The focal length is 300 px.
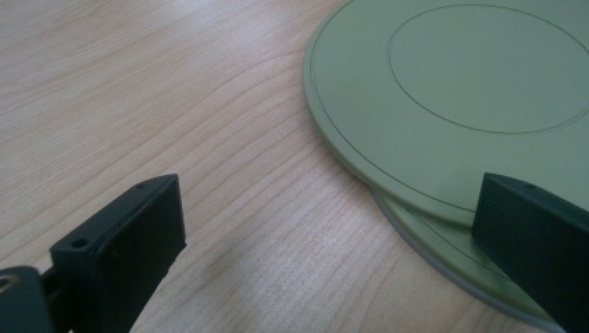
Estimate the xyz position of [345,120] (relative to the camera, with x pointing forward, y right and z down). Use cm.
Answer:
(11.1, 1.9, -1.7)

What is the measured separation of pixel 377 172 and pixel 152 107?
119 mm

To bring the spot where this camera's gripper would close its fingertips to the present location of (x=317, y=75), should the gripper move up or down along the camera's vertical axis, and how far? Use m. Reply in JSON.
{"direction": "up", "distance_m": 0.047}

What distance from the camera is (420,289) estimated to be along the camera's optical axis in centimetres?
10.1

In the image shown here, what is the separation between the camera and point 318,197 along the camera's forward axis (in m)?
0.12

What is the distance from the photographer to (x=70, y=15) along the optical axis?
0.21 metres

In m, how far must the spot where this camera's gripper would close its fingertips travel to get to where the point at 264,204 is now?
0.03

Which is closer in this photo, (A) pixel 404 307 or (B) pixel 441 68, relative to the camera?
(A) pixel 404 307

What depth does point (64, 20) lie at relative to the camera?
0.691 feet

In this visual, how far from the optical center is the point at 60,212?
129mm

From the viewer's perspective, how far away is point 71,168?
0.462ft

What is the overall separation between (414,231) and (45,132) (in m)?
0.18

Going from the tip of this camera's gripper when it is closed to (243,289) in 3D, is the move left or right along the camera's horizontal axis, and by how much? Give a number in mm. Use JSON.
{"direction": "left", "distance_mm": 28}

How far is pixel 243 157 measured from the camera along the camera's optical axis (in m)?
0.14

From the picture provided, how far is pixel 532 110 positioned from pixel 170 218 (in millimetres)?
138

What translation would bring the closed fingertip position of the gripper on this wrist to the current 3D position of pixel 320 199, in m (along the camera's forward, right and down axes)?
(0.008, 0.001, 0.006)

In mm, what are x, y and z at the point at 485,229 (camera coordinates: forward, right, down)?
(82, 52, 17)

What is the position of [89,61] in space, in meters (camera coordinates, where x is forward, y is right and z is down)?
(0.183, -0.125, -0.064)

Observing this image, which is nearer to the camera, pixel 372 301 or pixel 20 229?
pixel 372 301

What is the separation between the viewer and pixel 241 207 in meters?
0.12

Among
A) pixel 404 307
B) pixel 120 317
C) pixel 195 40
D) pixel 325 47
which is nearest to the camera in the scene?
pixel 120 317

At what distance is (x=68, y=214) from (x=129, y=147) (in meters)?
0.04

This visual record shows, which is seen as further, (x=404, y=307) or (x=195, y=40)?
(x=195, y=40)

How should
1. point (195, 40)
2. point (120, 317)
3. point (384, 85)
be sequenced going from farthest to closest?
point (195, 40), point (384, 85), point (120, 317)

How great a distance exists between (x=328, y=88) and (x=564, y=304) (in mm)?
96

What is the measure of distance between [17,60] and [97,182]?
12.7cm

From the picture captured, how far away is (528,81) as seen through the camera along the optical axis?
12.6 cm
